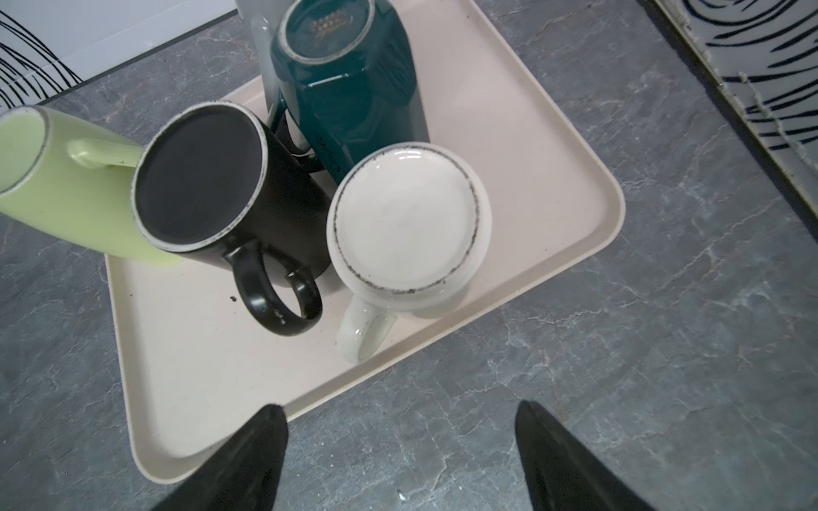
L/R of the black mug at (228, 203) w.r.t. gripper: Left
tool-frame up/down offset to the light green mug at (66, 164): 5.8 cm up
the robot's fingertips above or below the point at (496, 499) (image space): Above
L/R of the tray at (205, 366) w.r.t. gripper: Left
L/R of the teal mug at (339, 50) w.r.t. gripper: Left
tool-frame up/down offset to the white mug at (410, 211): 4.4 cm up
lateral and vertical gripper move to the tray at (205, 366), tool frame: 15.4 cm to the left, then 8.5 cm down
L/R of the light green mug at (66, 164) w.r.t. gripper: Left
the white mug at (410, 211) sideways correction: 0.4 cm to the right
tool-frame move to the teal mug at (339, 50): 2.8 cm to the left, then 10.7 cm up, then 8.7 cm forward
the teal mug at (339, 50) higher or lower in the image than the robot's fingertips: Higher
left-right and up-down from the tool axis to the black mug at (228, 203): 8.5 cm to the left, then 4.7 cm up
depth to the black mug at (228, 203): 13.8 cm
